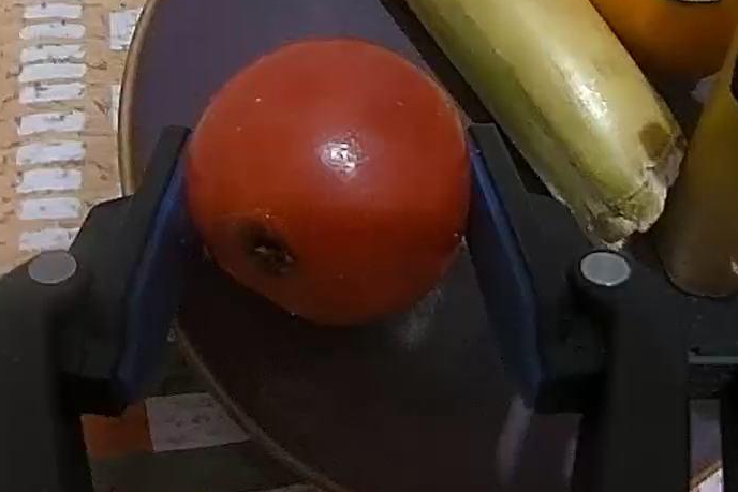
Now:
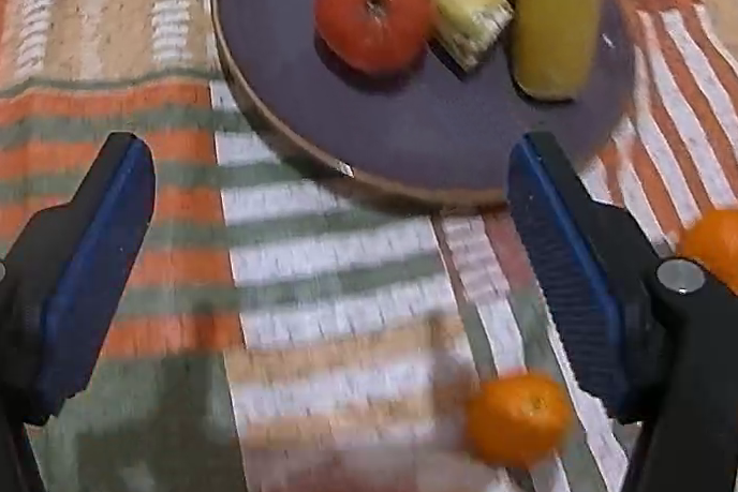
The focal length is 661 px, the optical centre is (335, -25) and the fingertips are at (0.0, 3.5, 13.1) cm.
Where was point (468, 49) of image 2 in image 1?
[615, 230]
